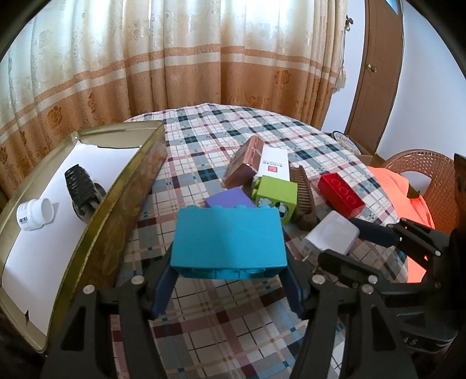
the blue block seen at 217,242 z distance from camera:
9 cm.
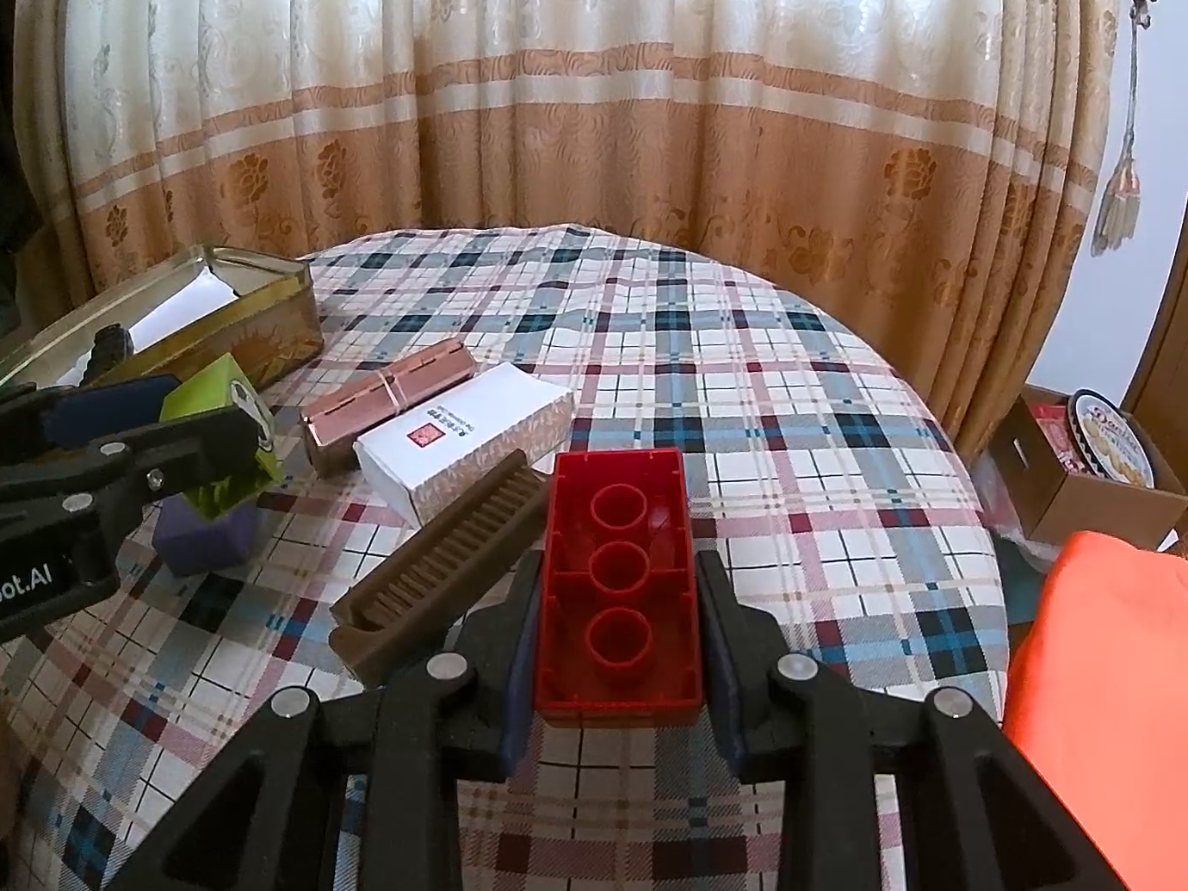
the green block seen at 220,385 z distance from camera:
13 cm.
